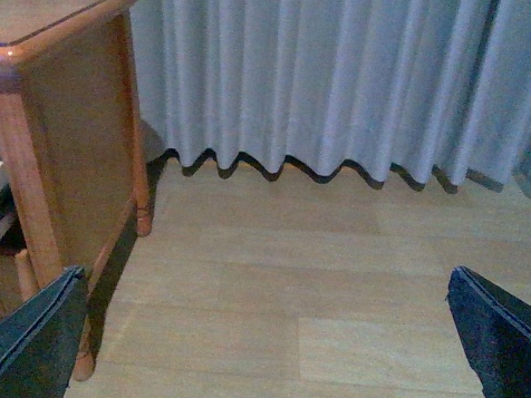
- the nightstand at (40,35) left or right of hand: Left.
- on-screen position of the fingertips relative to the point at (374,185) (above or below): Below.
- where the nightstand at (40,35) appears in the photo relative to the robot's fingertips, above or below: Above.
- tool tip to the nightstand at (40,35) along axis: 39.6 cm.
